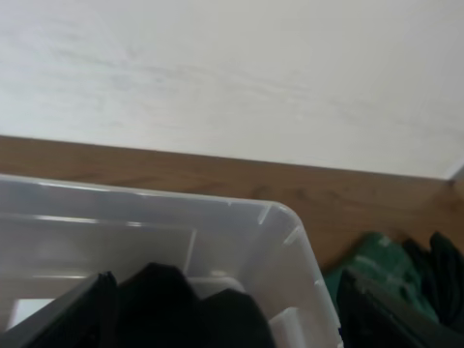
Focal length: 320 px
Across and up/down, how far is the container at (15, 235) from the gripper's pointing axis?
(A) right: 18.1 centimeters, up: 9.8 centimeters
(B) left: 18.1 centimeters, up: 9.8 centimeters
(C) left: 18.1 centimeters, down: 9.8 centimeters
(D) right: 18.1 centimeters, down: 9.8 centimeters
C
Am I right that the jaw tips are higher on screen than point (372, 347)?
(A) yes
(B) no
A
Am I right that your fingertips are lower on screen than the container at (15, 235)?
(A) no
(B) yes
B
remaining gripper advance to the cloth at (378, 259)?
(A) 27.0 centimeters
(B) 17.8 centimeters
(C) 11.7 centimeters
A
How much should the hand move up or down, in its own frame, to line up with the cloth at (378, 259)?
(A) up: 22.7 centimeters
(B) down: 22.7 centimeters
B
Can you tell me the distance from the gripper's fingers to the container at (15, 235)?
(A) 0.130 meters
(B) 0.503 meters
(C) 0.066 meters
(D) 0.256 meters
D
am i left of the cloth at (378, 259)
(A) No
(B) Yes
B
